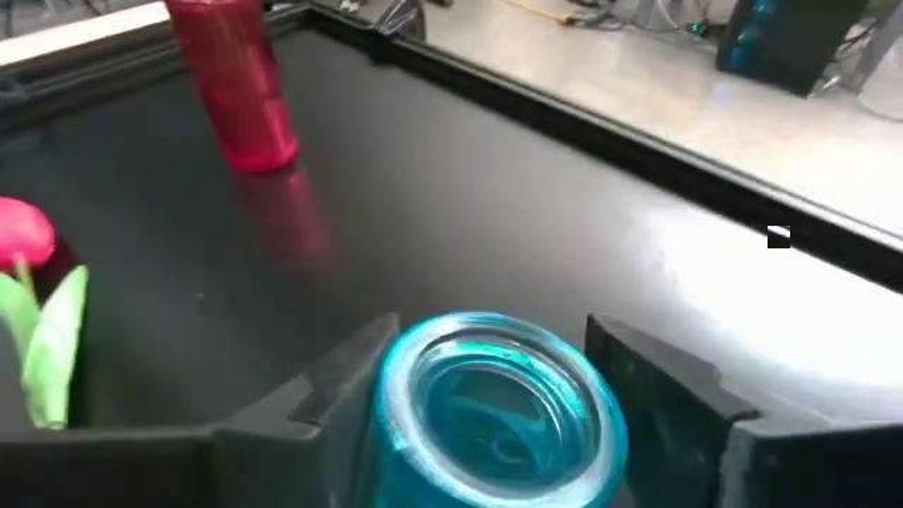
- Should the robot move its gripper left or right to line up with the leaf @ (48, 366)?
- left
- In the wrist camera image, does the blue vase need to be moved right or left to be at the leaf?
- left
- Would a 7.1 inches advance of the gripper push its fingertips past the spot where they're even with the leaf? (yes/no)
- yes
